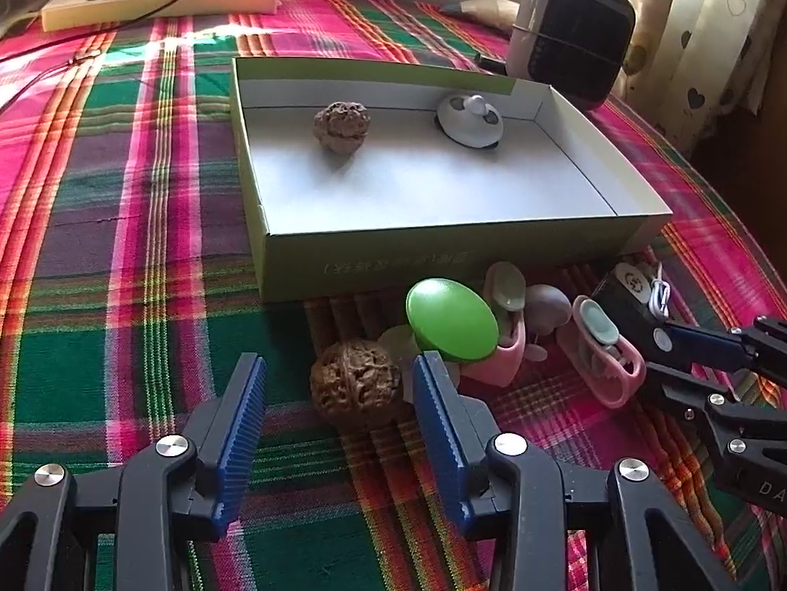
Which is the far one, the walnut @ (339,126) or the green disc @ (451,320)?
the walnut
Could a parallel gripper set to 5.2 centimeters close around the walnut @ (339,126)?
yes
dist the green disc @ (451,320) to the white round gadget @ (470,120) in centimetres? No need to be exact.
about 17 centimeters
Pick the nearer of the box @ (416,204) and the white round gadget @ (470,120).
the box
